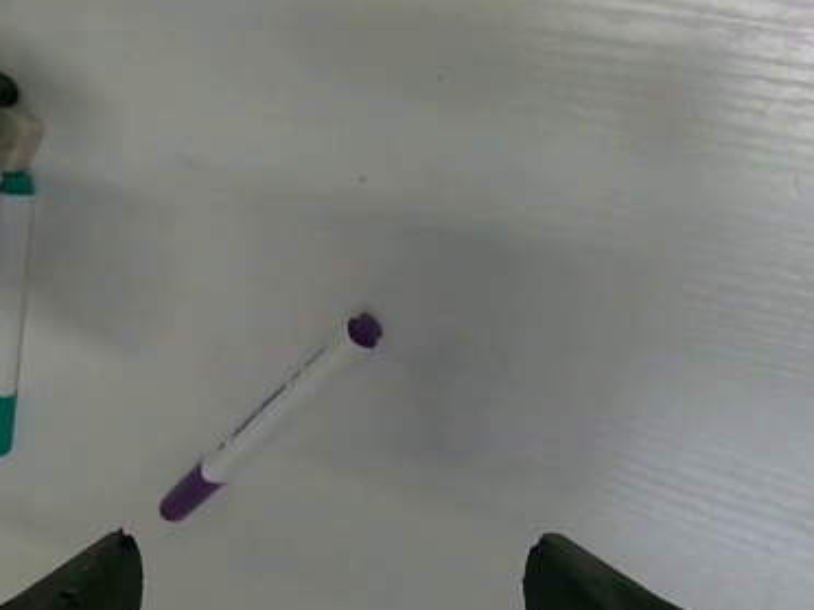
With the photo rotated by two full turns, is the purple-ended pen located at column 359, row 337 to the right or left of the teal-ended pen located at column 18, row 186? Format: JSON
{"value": "right"}

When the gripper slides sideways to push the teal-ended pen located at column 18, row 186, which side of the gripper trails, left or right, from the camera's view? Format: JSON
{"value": "right"}

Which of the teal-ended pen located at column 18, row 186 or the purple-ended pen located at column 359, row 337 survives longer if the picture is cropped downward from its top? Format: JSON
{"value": "the purple-ended pen"}

